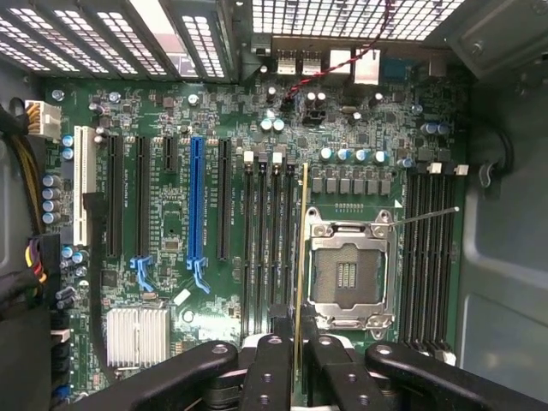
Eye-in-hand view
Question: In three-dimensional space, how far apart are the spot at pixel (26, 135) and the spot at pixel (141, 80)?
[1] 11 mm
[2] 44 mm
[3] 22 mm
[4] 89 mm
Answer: [4]

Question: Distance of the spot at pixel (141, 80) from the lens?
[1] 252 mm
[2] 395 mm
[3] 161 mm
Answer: [1]

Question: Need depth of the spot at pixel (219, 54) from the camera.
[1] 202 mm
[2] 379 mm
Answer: [1]

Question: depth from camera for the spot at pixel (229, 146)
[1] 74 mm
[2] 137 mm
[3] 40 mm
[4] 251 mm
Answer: [4]

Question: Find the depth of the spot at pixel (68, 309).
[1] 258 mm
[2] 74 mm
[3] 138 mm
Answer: [1]

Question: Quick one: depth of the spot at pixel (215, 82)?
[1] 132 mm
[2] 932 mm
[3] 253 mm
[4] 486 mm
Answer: [3]

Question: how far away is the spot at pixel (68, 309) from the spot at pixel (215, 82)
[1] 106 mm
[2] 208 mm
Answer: [2]

